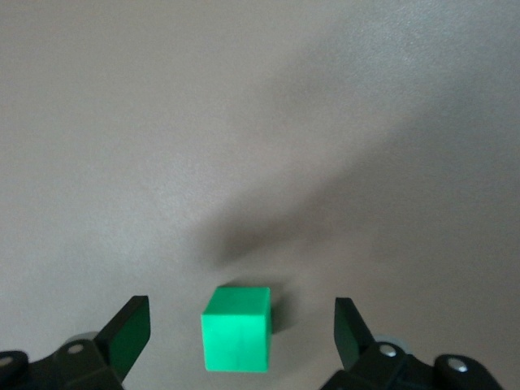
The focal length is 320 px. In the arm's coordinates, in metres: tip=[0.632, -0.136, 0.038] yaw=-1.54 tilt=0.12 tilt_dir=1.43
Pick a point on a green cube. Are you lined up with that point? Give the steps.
Green cube: at (236, 318)
Going straight down, the gripper lands at: (250, 297)
Gap right in the image ≈ -0.006 m
Gap up in the image ≈ -0.007 m
Image right, in the arm's axes = (cos(yaw), sin(yaw)) = (cos(-1.54), sin(-1.54)) = (0.031, -1.000)
Image up, in the arm's axes = (-sin(yaw), cos(yaw)) = (1.000, 0.031)
Move = gap right × image right + gap up × image up = -0.006 × (0.031, -1.000) + (-0.007) × (1.000, 0.031) = (-0.007, 0.006) m
Goal = tip + move = (0.632, -0.136) + (-0.007, 0.006) = (0.625, -0.130) m
Length of the move = √((-0.007)² + 0.006²) = 0.009 m
Lined up (within 0.02 m)? 0.009 < 0.02, so yes
